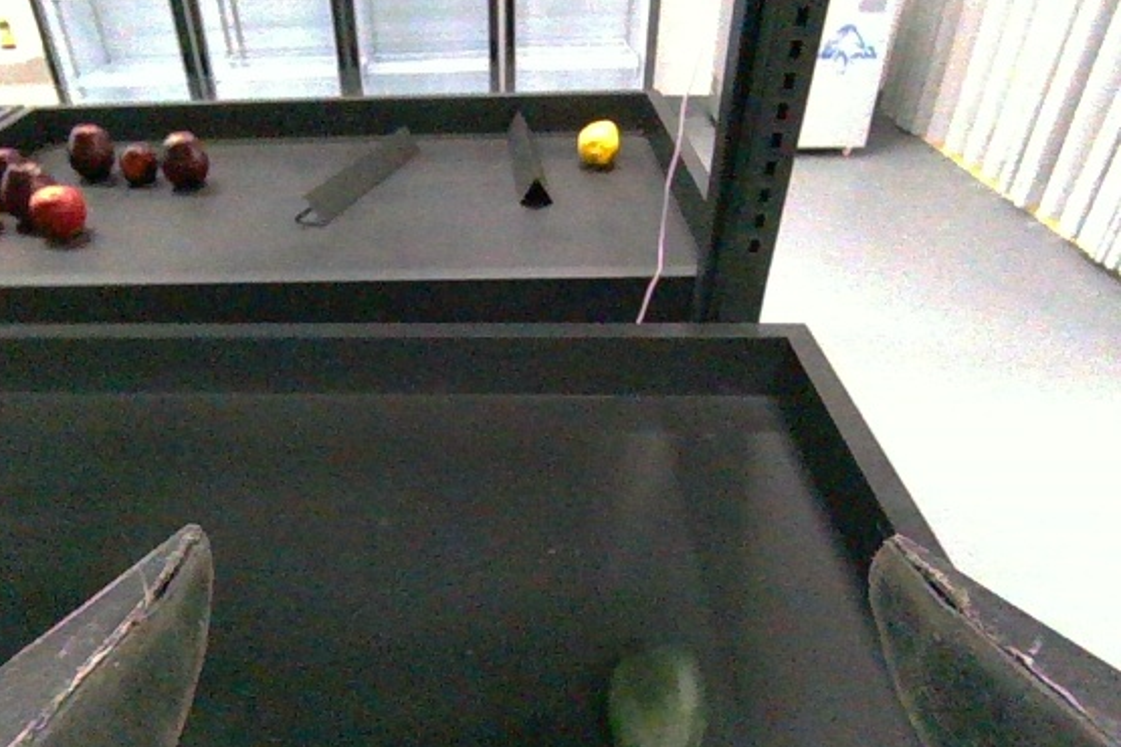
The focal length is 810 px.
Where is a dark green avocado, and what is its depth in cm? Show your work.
Position in the image: (657, 721)
Edge pixels: (611, 730), (707, 718)
Size in the image = √((707 − 611)² + (730 − 718)²) = 97 px
Real size ≈ 5.7 cm
Distance = focal length × real size ÷ size in the image = 810 × 5.7 ÷ 97 = 47.6 cm
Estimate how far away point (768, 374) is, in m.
0.787
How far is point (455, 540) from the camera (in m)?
0.645
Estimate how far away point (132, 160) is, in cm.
128.6
